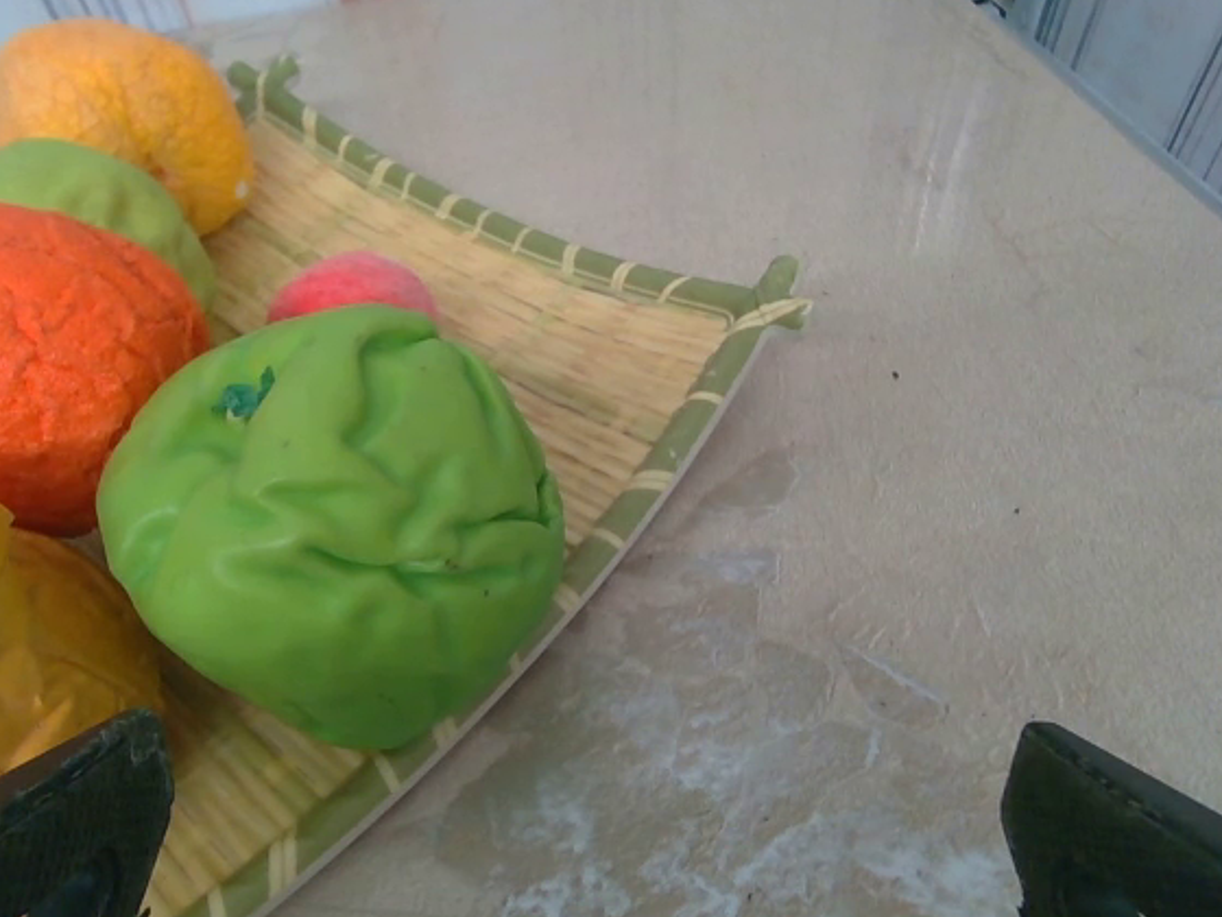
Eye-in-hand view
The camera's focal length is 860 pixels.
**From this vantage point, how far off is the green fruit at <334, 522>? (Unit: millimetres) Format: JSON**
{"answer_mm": 116}

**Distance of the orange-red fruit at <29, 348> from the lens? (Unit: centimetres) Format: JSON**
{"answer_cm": 13.4}

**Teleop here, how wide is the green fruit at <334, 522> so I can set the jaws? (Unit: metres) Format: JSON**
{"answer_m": 0.071}

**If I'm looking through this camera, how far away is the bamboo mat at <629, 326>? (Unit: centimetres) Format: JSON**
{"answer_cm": 21.6}

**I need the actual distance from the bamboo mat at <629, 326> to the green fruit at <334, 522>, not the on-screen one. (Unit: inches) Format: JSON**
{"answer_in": 4.6}

